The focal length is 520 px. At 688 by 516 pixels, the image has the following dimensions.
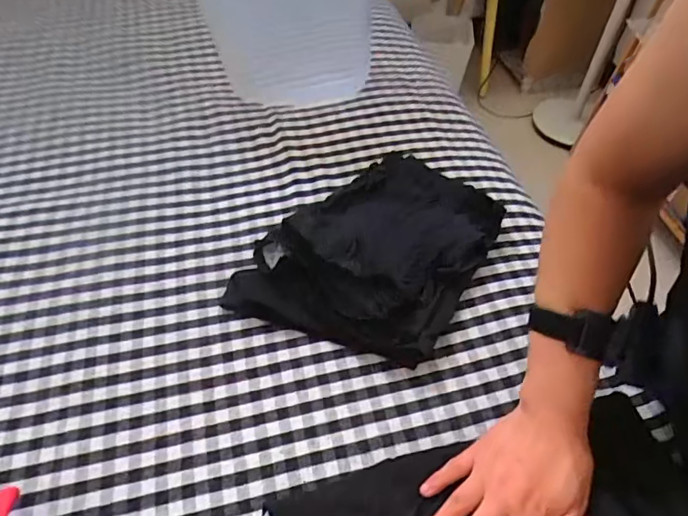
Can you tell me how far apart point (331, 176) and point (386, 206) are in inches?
4.90

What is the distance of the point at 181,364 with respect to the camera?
1.758 feet

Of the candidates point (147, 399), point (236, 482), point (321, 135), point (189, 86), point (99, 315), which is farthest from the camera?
point (189, 86)

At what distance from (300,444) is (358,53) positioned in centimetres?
70.4

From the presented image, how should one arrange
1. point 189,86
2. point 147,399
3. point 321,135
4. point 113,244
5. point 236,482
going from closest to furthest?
point 236,482
point 147,399
point 113,244
point 321,135
point 189,86

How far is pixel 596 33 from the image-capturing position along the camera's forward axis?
2.23 metres

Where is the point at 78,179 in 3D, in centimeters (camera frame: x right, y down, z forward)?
(-36.4, -10.9, 73.6)

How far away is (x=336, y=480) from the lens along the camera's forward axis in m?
0.46

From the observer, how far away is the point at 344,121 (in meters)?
0.80

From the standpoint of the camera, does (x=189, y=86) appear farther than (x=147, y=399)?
Yes

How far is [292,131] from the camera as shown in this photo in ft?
2.61

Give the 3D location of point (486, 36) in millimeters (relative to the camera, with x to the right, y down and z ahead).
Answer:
(617, -956, 2224)

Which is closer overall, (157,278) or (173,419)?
(173,419)

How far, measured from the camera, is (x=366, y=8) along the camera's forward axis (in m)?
0.84

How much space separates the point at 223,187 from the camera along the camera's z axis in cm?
72.5

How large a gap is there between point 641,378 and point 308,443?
1.081ft

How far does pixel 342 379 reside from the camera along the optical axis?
522mm

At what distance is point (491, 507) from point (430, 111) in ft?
1.99

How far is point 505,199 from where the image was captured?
27.56 inches

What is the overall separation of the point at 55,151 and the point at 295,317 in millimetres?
482

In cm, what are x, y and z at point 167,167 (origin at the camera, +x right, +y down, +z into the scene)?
(-24.7, -12.7, 74.6)

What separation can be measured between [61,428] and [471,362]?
0.40 m

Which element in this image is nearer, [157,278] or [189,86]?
[157,278]
